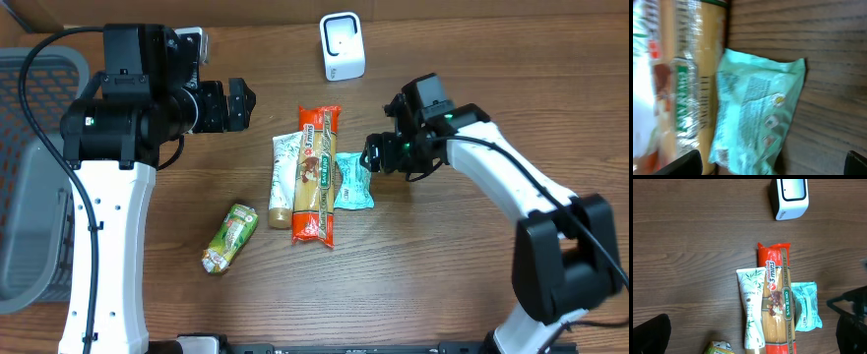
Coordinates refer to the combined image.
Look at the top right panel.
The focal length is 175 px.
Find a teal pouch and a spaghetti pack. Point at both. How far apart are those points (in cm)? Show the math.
Teal pouch: pixel (755, 116), depth ≈ 14.2 cm
Spaghetti pack: pixel (689, 85), depth ≈ 16.1 cm
Offset across the image ≈ 6.8 cm
Depth offset = 16.1 - 14.2 = 1.9 cm
Straight-line distance = √(offset across the image² + depth offset²) = √(6.8² + 1.9²) = 7.1 cm
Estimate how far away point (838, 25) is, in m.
0.130
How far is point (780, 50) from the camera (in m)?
0.152
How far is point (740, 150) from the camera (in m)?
0.152
